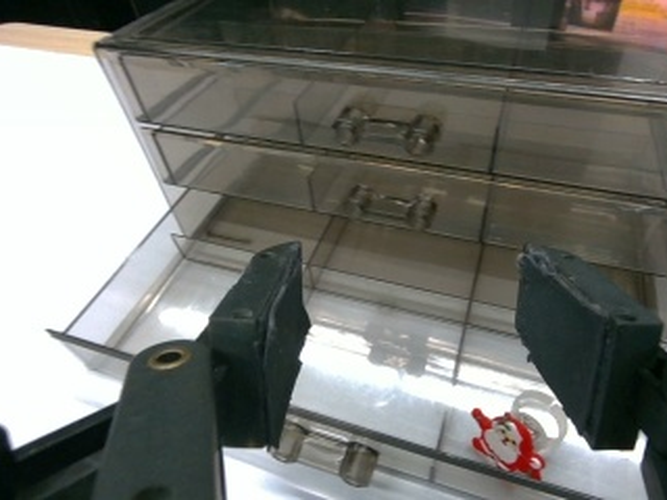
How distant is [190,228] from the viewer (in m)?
0.24

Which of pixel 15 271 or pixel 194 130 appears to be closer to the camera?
pixel 194 130

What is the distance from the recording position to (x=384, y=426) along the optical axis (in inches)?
6.53

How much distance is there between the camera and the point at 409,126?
0.15m

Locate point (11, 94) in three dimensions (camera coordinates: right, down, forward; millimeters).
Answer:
(-271, -131, 405)

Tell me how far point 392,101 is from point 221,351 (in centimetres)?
10.5

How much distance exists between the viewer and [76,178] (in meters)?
0.31

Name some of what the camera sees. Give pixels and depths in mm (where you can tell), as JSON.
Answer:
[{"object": "pulled-out bottom drawer", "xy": [347, 357], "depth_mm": 187}, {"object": "red-and-white ring", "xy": [509, 438]}, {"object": "drawer handle", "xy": [324, 448], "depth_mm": 147}]

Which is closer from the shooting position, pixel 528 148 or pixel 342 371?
pixel 528 148

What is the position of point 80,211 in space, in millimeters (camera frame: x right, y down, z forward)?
(-149, -23, 281)

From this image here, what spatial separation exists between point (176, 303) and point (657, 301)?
21.3 centimetres

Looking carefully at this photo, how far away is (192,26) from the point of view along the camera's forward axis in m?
0.20

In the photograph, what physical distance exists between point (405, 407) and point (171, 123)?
14.7 centimetres

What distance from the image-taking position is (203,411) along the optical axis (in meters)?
0.06

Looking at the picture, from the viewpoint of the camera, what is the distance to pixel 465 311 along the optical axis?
0.19 metres

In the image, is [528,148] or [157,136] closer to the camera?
[528,148]

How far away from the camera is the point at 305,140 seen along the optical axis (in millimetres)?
171
